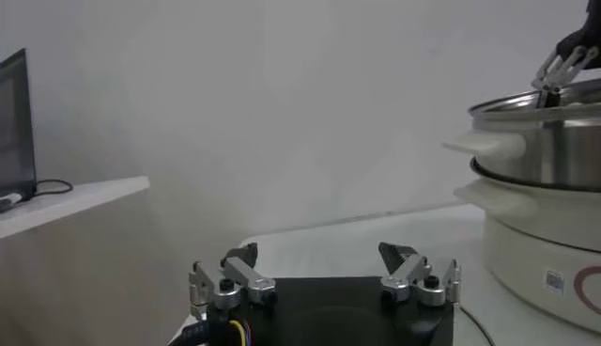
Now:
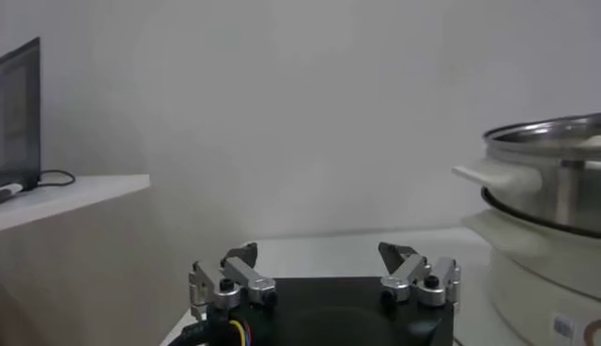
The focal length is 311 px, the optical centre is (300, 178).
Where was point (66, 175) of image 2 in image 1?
[62, 183]
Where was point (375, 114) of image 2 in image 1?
[363, 101]
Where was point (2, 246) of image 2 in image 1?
out of view
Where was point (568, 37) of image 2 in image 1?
[542, 13]
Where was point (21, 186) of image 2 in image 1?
[19, 196]
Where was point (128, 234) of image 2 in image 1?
[128, 240]
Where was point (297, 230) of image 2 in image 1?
[296, 222]
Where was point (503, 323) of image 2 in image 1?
[501, 287]
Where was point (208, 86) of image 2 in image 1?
[197, 86]
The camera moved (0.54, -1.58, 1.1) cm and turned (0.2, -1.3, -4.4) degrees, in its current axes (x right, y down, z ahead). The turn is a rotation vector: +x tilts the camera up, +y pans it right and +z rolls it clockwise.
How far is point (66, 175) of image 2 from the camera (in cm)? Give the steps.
Same point in image 1: (62, 183)
Lens distortion: small
With the camera's turn undone = (62, 183) rotated by (-0.2, 1.3, 4.4) degrees = (73, 166)
Disparity in y = 166 − 175 = -9 px, too small to triangulate
Estimated depth ≈ 57.6 cm
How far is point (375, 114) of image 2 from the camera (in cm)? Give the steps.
Same point in image 1: (363, 101)
Lens distortion: small
With the camera's turn undone = (363, 101) rotated by (-0.2, 1.3, 4.4) degrees = (376, 107)
Disparity in y = 107 − 114 = -7 px, too small to triangulate
Estimated depth ≈ 62.7 cm
